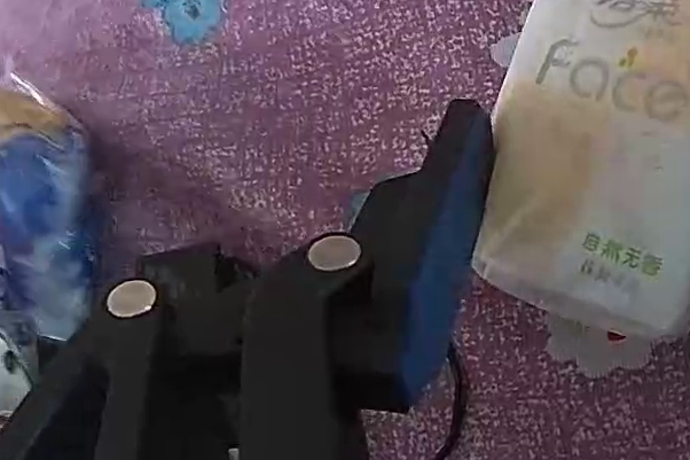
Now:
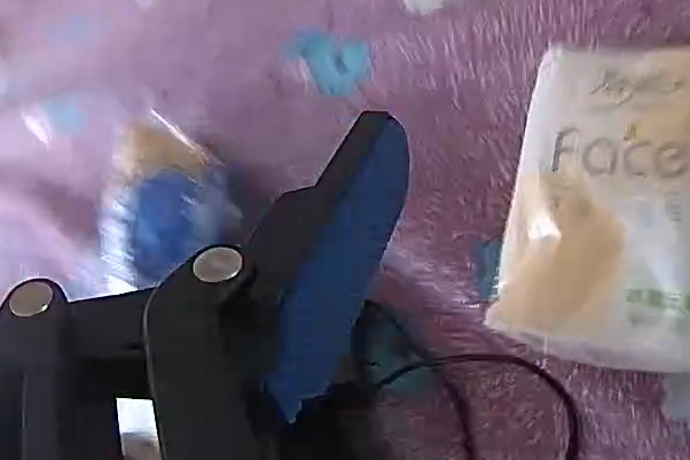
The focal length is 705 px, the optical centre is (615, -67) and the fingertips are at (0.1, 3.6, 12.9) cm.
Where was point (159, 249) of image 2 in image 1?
[21, 218]
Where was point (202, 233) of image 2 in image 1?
[63, 198]
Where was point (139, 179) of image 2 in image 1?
out of view
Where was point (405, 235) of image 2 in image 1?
[269, 181]
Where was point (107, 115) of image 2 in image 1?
out of view
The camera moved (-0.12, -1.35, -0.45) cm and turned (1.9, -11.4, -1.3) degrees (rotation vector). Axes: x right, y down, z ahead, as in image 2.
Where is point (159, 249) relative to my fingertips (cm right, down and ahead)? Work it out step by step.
In image 1: (21, 218)
Lens distortion: too large to triangulate
Depth by eye ≈ 15.1 cm
Right of the camera ≈ -12.6 cm
Down from the camera ≈ 8.8 cm
Offset = (right, down, depth) - fingertips = (-12.6, 8.8, 15.1) - (0.1, 3.6, 12.9) = (-12.7, 5.2, 2.2) cm
Between the fingers? no
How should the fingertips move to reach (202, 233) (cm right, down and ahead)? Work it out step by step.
In image 1: (63, 198)
Lens distortion: large, but it has little effect on this depth
With the camera's turn undone = (63, 198) rotated by (-1.9, 11.4, 1.3) degrees = (251, 181)
Disparity in y = 181 - 233 = -52 px
Pixels from centre = 181 - (-67) = 248 px
Depth = (focal length * move down - pixels from centre * move ahead) / disparity = (705 * (-1.35) - 248 * (-0.45)) / (-52) = (-951.75 - (-111.6)) / (-52) = -840.15 / (-52) = 16.2 cm
Right of the camera ≈ -11.7 cm
Down from the camera ≈ 8.5 cm
Offset = (right, down, depth) - fingertips = (-11.7, 8.5, 16.2) - (0.1, 3.6, 12.9) = (-11.8, 4.9, 3.3) cm
Between the fingers? no
